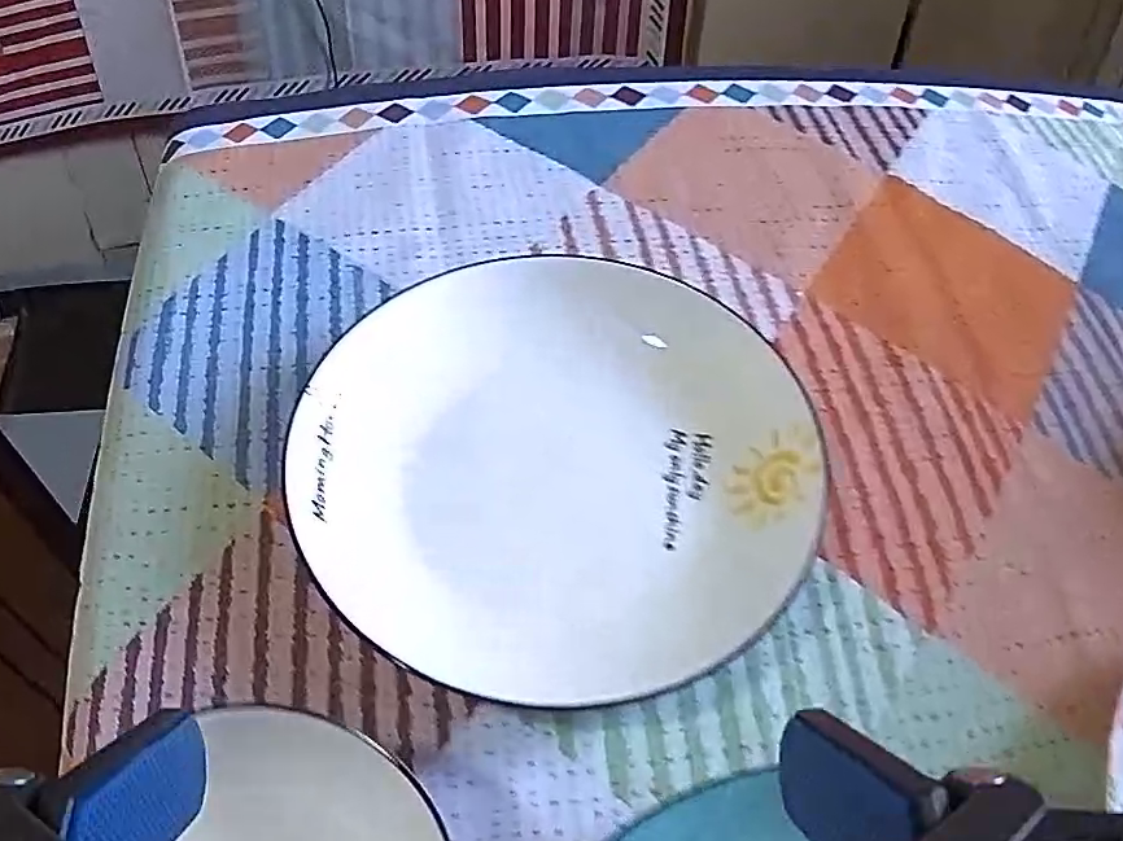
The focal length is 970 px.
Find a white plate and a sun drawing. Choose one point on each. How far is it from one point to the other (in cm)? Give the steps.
White plate: pixel (553, 474), depth ~ 37.9 cm
Sun drawing: pixel (777, 474), depth ~ 35.8 cm
Gap across the image ~ 8.5 cm
Depth gap = 37.9 - 35.8 = 2.1 cm
Straight-line distance = sqrt(gap across the image**2 + depth gap**2) = sqrt(8.5**2 + 2.1**2) = 8.8 cm
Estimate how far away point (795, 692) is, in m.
0.33
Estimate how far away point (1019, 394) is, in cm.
40.1
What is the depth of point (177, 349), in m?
0.43
